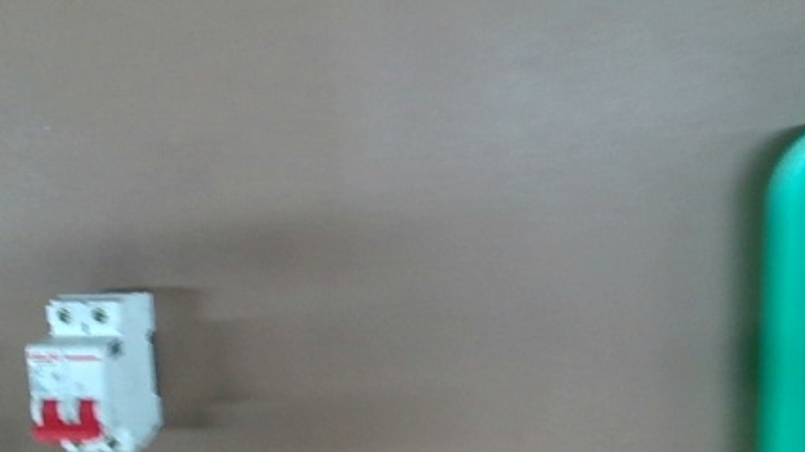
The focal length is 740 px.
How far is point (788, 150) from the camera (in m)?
0.337
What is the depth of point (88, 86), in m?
0.371
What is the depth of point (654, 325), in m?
0.378
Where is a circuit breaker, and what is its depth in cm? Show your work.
Location: (93, 395)
Opposite edges: (29, 380), (154, 371)
Size in the image = √((154 − 29)² + (380 − 371)²) = 125 px
Real size ≈ 6.3 cm
Depth = focal length × real size ÷ size in the image = 740 × 6.3 ÷ 125 = 37.3 cm
